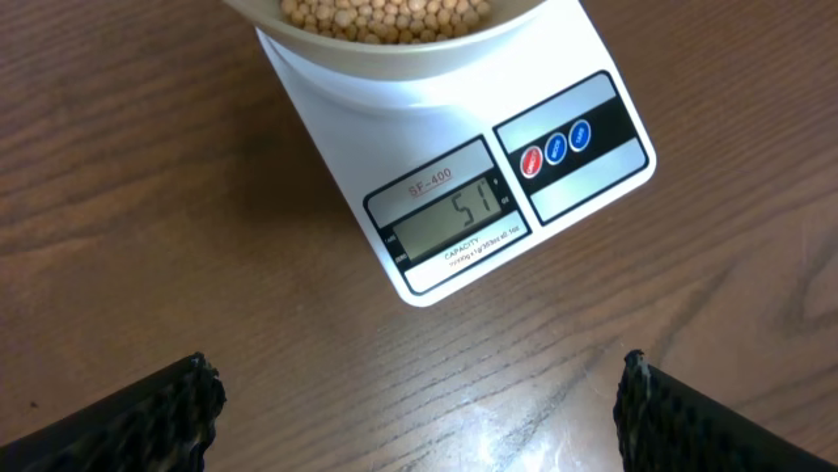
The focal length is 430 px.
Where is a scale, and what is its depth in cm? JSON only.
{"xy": [478, 155], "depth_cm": 21.3}
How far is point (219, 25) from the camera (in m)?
0.214
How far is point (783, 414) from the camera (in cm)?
22.5
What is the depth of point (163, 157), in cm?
21.1
